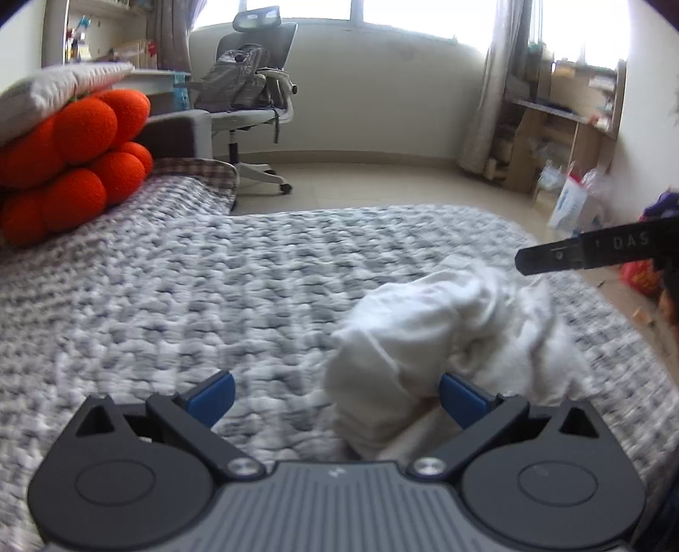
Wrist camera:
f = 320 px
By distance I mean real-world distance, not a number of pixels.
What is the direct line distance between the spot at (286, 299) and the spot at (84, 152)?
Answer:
48.0 cm
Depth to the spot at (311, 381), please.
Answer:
19.9 cm
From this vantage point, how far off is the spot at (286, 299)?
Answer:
27.0 cm
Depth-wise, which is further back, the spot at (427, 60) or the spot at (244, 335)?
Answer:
the spot at (427, 60)
